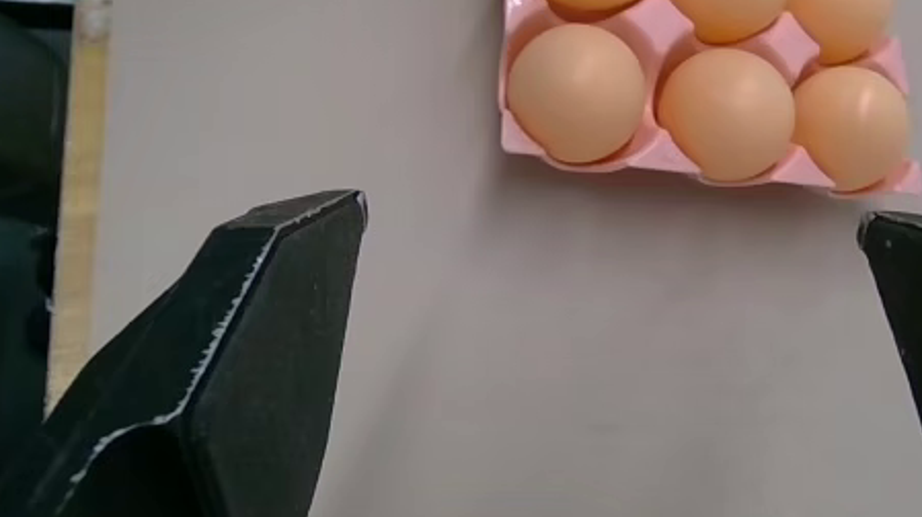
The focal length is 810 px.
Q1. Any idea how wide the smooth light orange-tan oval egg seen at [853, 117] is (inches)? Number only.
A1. 1.3

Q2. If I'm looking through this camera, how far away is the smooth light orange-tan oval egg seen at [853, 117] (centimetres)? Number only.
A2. 23.9

